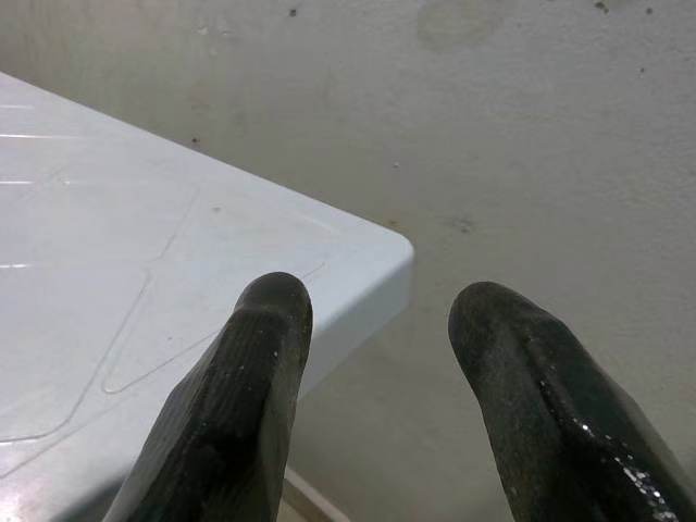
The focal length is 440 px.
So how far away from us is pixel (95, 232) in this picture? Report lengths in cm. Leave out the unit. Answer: 28.2
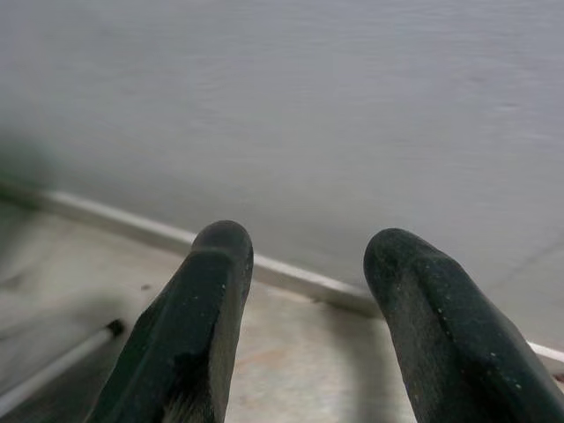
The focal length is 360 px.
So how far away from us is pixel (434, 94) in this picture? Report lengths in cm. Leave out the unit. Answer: 30.8
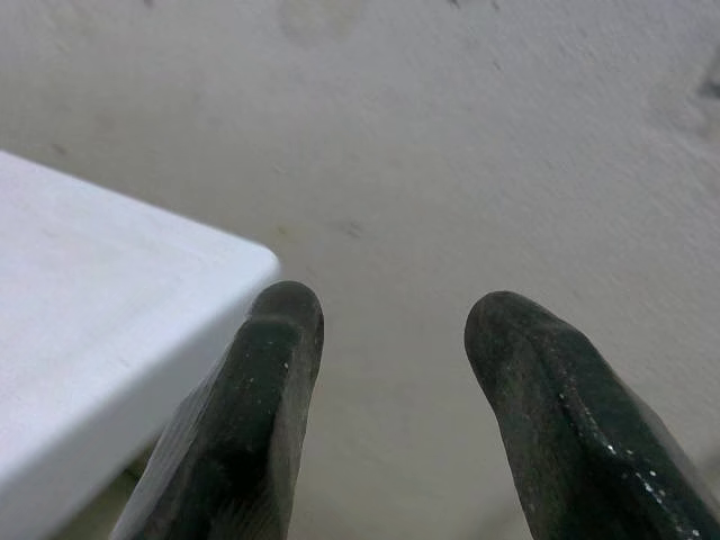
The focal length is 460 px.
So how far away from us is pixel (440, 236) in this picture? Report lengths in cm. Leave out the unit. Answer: 36.9
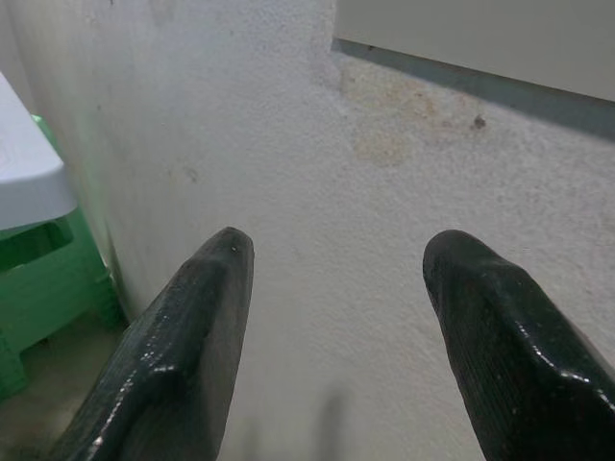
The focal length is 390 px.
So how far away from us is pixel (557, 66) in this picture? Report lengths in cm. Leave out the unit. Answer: 12.8
